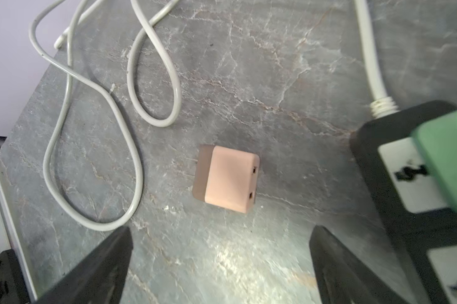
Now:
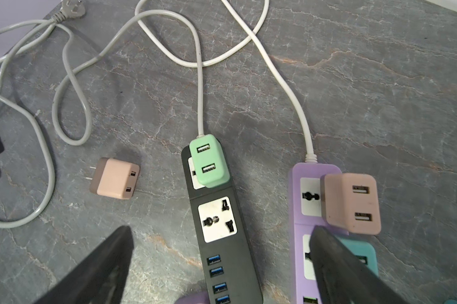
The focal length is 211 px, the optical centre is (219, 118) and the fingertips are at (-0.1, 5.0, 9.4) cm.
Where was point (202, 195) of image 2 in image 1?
[436, 229]
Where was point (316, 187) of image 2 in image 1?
out of view
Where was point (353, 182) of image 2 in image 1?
out of view
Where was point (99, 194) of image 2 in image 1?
[207, 201]
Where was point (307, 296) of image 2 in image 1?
out of view
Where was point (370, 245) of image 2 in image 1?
out of view
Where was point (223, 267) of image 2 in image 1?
out of view
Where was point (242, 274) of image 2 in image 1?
out of view
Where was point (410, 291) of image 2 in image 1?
out of view
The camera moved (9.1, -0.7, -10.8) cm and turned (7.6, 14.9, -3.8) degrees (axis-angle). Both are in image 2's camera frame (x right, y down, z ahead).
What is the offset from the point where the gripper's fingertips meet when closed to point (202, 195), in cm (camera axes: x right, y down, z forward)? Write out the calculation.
Same point in image 1: (436, 229)
Lens distortion: small
Corrected for the turn = (436, 229) rotated by (-7.6, -14.9, 3.8) degrees = (349, 252)
Disparity in x = 349 − 202 = 147 px
Pixels from centre = 349 − 219 = 130 px
Depth = (focal length × move right − pixels from centre × move ahead) / disparity = (211 × 9.1 − 130 × (-10.8)) / 147 = (1920.1 − (-1404)) / 147 = 3324.1 / 147 = 22.6 cm
Right of the camera ≈ -1.9 cm
Down from the camera ≈ 7.8 cm
From the fingertips = (right, down, depth) − fingertips = (-1.9, 7.8, 22.6) − (-0.1, 5.0, 9.4) = (-1.8, 2.8, 13.2) cm
Between the fingers? no
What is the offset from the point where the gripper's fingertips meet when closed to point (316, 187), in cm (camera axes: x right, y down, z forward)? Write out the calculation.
Same point in image 1: out of view, so can't triangulate
Depth ≈ 21.2 cm
Right of the camera ≈ 9.7 cm
Down from the camera ≈ 6.5 cm
From the fingertips = (right, down, depth) − fingertips = (9.7, 6.5, 21.2) − (-0.1, 5.0, 9.4) = (9.8, 1.5, 11.8) cm
Between the fingers? no
